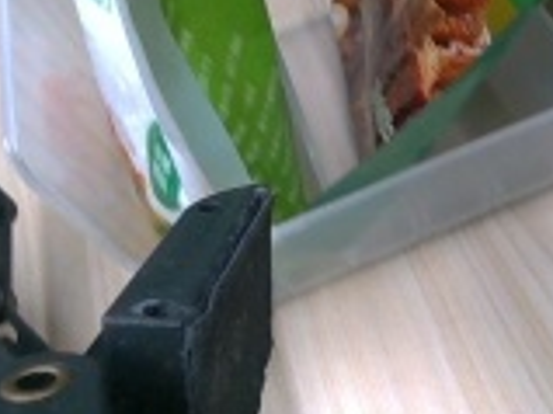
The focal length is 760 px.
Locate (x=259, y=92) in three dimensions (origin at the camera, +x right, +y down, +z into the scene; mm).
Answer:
(-4, -32, 216)

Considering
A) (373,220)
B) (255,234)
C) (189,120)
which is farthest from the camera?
(373,220)

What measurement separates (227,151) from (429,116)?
0.055m

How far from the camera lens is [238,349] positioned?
0.286 ft

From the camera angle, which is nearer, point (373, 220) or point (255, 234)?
point (255, 234)

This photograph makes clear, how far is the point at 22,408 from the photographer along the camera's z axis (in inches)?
2.64

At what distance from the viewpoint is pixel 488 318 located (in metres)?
0.234

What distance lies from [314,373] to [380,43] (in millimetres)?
108

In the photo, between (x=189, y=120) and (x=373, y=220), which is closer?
(x=189, y=120)

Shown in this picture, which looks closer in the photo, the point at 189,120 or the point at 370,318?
the point at 189,120

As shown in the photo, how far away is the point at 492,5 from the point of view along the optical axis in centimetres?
17.9

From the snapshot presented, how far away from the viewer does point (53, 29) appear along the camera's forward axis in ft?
0.877

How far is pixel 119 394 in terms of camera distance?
0.242ft

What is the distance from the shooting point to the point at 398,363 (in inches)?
9.29

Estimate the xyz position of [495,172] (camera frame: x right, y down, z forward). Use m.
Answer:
(0.068, -0.011, 0.228)

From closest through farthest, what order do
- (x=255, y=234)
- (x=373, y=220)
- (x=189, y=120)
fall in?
(x=255, y=234) < (x=189, y=120) < (x=373, y=220)

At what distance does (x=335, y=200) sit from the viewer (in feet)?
0.693

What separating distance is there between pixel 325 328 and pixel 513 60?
10.6cm

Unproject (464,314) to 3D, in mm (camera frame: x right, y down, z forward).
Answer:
(60, 35, 237)

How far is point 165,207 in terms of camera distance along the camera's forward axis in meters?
0.225

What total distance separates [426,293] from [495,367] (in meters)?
0.034

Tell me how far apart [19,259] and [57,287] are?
0.024 metres

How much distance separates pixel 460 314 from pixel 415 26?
0.093 metres
